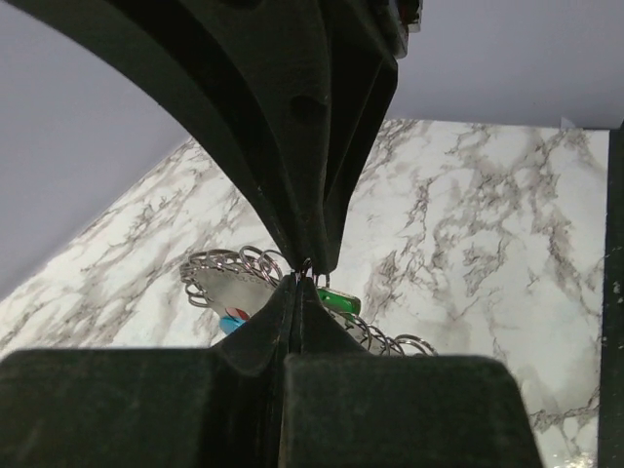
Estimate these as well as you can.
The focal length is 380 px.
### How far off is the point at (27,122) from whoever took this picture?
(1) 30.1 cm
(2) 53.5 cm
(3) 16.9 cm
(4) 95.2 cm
2

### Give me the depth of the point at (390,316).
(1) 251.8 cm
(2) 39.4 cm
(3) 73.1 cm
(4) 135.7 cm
2

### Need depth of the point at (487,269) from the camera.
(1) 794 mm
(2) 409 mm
2

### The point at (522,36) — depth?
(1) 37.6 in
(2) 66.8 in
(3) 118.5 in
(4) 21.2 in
4

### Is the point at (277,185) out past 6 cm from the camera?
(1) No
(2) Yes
2

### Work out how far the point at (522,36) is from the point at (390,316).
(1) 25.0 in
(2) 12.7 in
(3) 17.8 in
3

